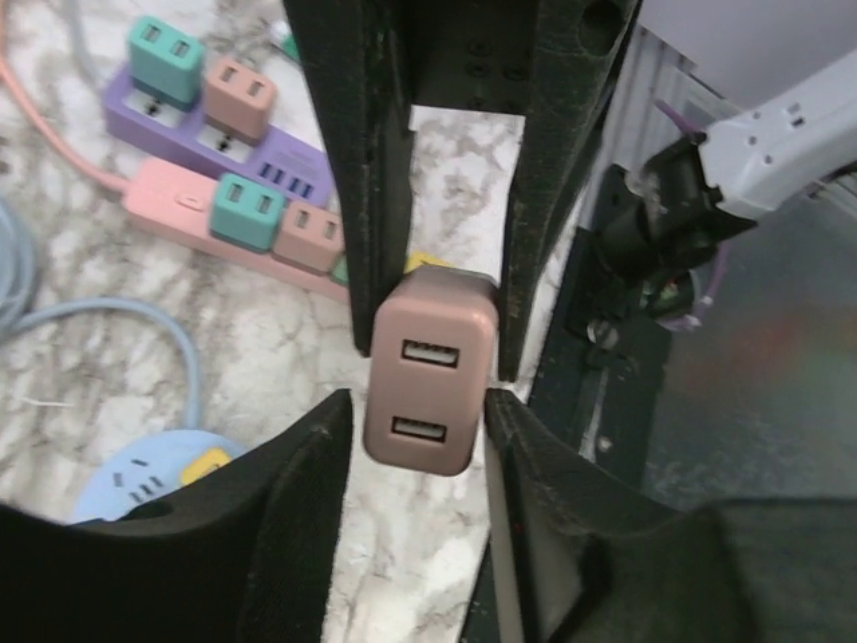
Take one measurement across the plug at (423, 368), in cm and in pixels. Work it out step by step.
Real size ≈ 2.5 cm
Edges: (372, 360), (488, 378)
Size in pixels = √((488 − 372)² + (378 − 360)²) = 117 px
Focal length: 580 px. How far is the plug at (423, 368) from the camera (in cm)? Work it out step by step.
Distance = focal length × real size ÷ size in pixels = 580 × 2.5 ÷ 117 = 12.4 cm
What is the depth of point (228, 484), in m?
0.085
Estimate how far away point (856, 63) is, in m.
0.342
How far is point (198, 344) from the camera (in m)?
0.384
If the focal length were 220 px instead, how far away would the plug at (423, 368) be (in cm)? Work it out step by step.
Distance = focal length × real size ÷ size in pixels = 220 × 2.5 ÷ 117 = 4.7 cm
